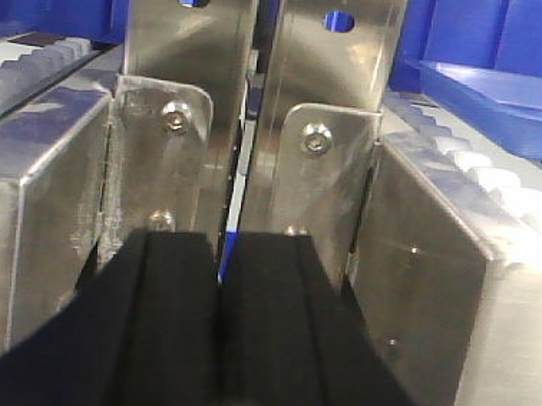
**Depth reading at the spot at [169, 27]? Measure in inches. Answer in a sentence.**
From the viewpoint of this photo, the spot at [169, 27] is 10.1 inches away.

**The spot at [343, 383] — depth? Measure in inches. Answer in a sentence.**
The camera sees the spot at [343, 383] at a depth of 3.1 inches.

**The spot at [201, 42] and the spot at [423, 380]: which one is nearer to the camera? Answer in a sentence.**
In the comparison between the spot at [201, 42] and the spot at [423, 380], the closer to the camera is the spot at [423, 380].

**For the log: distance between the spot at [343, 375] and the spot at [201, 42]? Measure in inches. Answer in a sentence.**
The actual distance between the spot at [343, 375] and the spot at [201, 42] is close to 7.7 inches.

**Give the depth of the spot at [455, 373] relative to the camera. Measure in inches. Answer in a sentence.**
The depth at the spot at [455, 373] is 7.1 inches.

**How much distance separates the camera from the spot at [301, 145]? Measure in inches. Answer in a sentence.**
The range from the camera to the spot at [301, 145] is 9.1 inches.

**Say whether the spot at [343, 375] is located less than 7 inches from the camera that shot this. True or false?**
True

